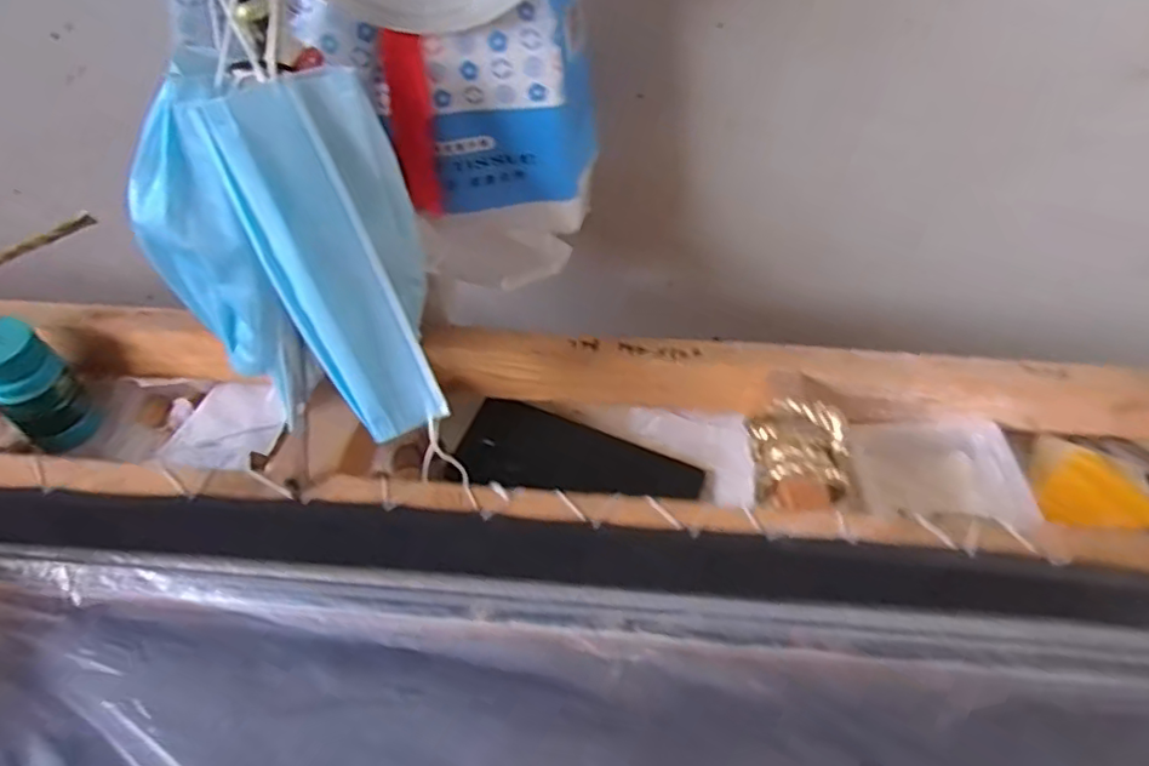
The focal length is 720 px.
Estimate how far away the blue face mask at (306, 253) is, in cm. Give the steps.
Endpoints: (286, 74), (289, 424)
Physical span: about 17.4 cm
Span in the image = sqrt((289 - 286)^2 + (424 - 74)^2) = 350 px
Distance from the camera = focal length * physical span / span in the image = 720 * 17.4 / 350 = 35.8 cm
